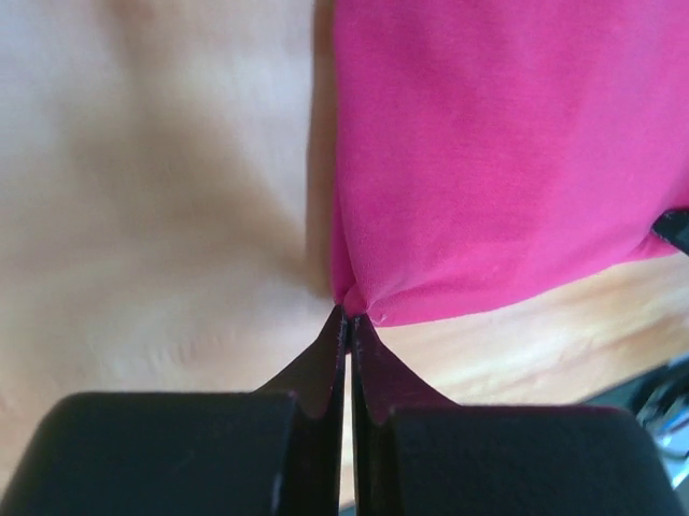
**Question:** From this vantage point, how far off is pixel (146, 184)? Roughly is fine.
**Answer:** Approximately 108 millimeters

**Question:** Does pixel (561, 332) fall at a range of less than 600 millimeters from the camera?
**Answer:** Yep

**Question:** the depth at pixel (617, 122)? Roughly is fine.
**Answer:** Approximately 162 millimeters

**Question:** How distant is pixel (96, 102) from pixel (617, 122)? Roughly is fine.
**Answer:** Approximately 176 millimeters

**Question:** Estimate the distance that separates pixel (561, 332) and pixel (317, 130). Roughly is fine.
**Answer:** Approximately 209 millimeters

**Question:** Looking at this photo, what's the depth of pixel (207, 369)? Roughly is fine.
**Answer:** Approximately 152 millimeters

